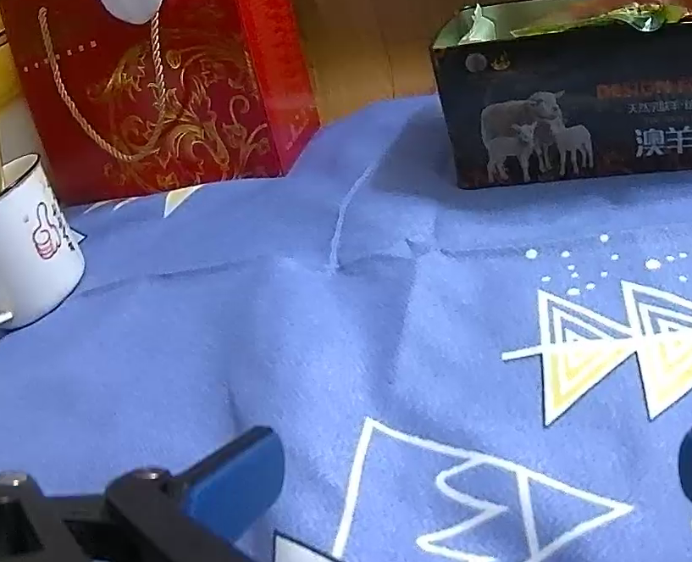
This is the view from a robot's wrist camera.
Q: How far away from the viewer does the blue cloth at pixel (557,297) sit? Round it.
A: 10 inches.
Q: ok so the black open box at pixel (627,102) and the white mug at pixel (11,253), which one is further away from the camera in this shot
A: The white mug.
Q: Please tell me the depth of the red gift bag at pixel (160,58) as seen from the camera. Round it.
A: 16 inches.
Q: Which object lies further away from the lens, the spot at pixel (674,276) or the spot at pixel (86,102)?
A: The spot at pixel (86,102).
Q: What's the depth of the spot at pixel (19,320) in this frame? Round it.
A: 14 inches.
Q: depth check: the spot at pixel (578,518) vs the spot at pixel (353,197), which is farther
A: The spot at pixel (353,197).
